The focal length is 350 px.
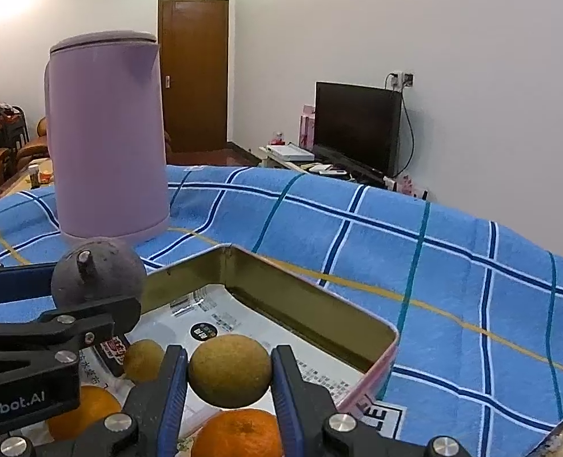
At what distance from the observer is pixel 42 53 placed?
3.01 meters

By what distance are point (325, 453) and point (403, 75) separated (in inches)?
74.84

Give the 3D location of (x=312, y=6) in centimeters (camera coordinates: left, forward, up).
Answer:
(-30.1, 230.8, 170.9)

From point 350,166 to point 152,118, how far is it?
1716 millimetres

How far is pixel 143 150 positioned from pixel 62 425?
0.28m

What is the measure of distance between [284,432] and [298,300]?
15.4 cm

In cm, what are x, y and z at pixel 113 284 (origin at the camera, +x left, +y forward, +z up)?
(7.8, 15.0, -2.6)

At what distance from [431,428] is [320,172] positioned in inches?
73.09

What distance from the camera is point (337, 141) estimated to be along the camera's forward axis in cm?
207.2

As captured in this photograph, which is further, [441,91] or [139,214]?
[441,91]

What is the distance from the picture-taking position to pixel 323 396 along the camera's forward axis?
0.09m

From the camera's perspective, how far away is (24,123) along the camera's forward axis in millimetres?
3024

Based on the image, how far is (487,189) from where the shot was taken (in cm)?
130.3

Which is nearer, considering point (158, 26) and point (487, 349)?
point (487, 349)

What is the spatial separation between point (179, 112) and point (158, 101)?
4048 millimetres

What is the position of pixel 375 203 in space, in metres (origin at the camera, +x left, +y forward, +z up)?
(-0.101, 0.367, 0.028)

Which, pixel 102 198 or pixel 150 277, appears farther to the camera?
pixel 102 198

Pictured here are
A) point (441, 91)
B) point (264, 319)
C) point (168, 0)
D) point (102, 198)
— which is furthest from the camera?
point (168, 0)

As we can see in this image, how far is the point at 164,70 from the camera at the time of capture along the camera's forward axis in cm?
375.4

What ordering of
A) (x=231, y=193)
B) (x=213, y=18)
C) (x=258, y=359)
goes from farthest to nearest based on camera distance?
(x=213, y=18), (x=231, y=193), (x=258, y=359)

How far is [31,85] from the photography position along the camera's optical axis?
3.08 meters

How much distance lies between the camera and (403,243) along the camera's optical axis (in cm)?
33.2

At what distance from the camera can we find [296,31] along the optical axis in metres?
2.57
